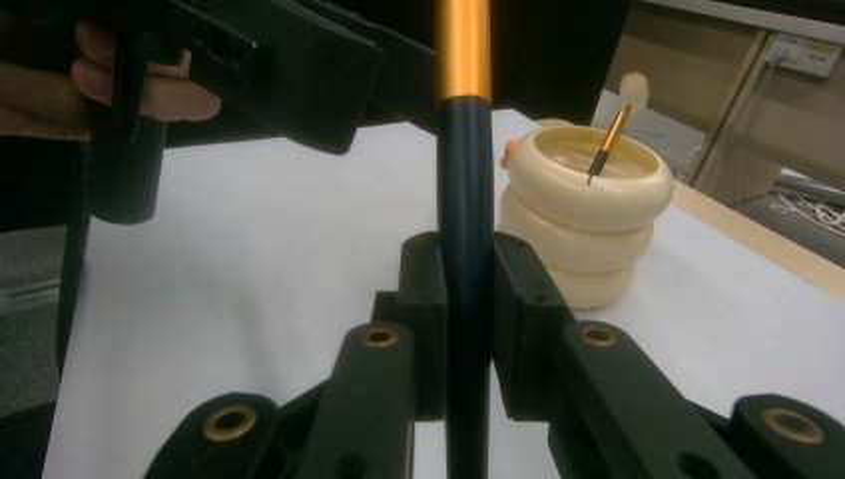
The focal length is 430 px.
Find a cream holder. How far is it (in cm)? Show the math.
Pixel: (584, 224)
Edges: (511, 180), (646, 244)
Apparent size = √((646 − 511)² + (244 − 180)²) = 149 px
True size ≈ 9.0 cm
Distance from the camera = focal length × true size / apparent size = 430 × 9.0 / 149 = 26.0 cm
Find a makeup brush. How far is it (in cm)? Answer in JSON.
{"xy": [634, 84], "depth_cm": 28.1}
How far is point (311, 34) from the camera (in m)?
0.075
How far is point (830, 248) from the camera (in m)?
1.515
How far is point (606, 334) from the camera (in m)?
0.068
